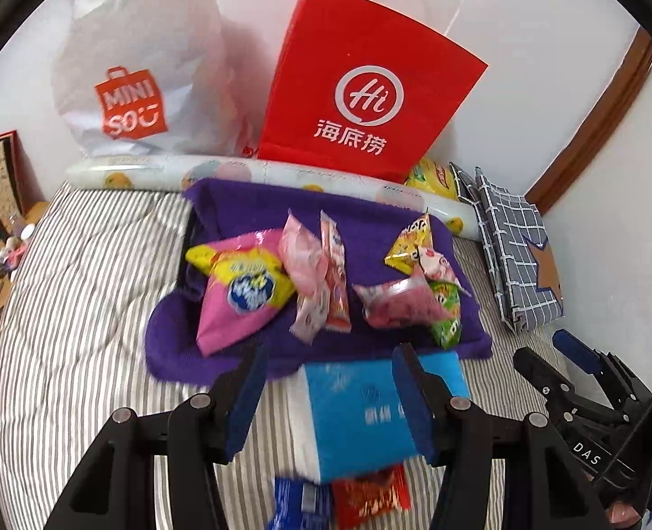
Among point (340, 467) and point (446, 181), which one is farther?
point (446, 181)

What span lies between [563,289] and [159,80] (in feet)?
2.865

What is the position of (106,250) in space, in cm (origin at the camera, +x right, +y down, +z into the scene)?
(-24.0, -1.9, 23.3)

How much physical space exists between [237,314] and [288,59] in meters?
0.271

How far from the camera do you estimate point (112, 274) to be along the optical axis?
8.78 inches

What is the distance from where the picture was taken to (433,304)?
25.3cm

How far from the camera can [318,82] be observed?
10.81 inches

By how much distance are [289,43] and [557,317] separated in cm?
65.1

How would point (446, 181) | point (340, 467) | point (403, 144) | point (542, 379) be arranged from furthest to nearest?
point (446, 181) → point (403, 144) → point (340, 467) → point (542, 379)

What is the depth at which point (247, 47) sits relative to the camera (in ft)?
0.988

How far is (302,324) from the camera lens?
0.220 meters

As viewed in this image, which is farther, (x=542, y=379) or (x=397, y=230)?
(x=397, y=230)

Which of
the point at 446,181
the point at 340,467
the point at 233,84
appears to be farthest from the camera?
the point at 446,181

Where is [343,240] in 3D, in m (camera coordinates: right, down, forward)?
(0.021, -0.031, 0.346)

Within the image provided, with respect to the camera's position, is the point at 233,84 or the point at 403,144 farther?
the point at 403,144

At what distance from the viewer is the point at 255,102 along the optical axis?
0.369 m

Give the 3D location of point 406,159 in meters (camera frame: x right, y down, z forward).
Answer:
(0.116, -0.155, 0.372)

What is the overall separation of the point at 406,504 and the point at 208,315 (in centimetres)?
24.3

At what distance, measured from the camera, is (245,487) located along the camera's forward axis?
6.36 inches

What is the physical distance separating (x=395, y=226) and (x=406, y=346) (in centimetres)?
29.4

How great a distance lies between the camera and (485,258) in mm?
463

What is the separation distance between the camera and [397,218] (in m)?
0.378

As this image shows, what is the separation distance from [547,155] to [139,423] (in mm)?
829
